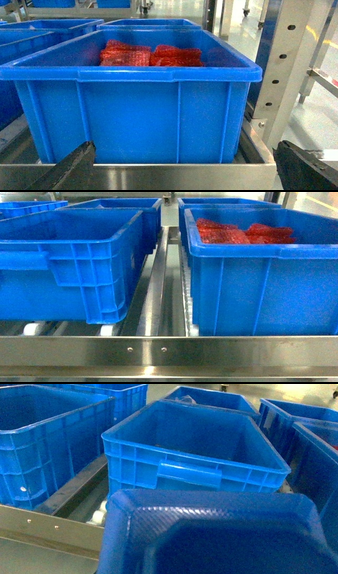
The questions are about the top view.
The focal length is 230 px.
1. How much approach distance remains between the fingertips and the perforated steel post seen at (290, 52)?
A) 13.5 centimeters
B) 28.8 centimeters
B
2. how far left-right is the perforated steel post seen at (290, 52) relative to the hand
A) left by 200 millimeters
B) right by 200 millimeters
B
